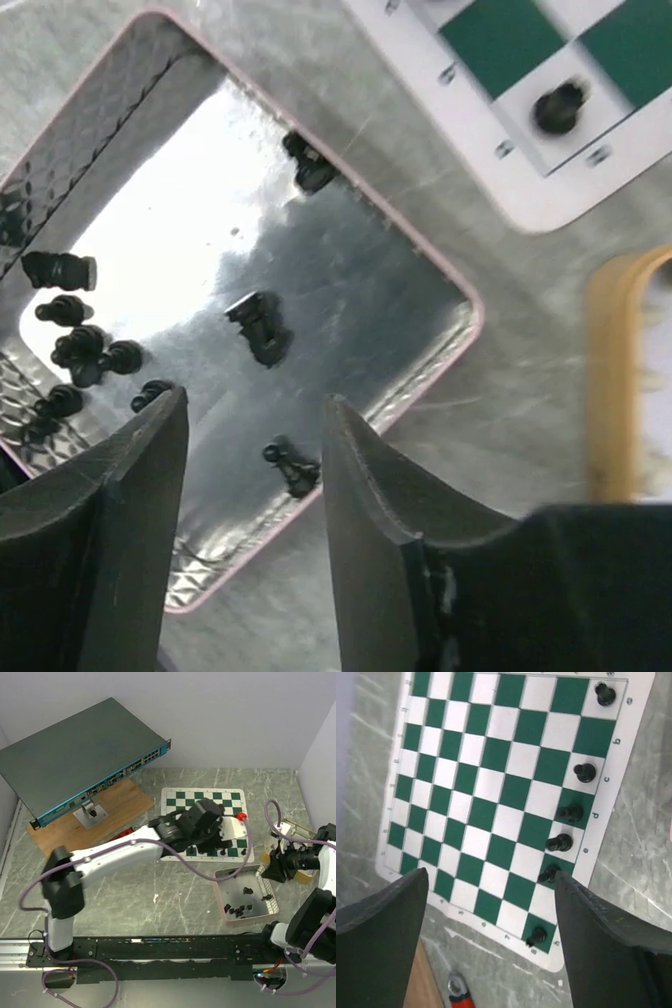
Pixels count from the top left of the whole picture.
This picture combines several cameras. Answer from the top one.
[request] Measure how far the pinkish-rimmed metal tray at pixel (x=90, y=154) is from the gripper's fingertips. Answer in m.
[reply] 0.175m
